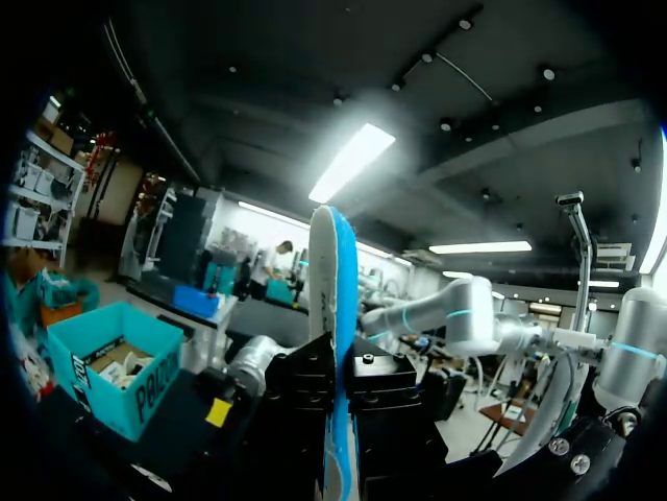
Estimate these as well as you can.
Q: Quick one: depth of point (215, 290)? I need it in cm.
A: 179.9 cm
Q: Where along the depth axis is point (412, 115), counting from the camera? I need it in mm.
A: 1821 mm
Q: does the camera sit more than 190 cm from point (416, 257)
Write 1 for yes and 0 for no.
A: 1
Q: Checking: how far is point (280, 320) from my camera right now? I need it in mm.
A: 1903 mm
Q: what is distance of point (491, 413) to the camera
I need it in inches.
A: 25.6 in
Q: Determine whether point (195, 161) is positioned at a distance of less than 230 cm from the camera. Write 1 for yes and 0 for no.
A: 0
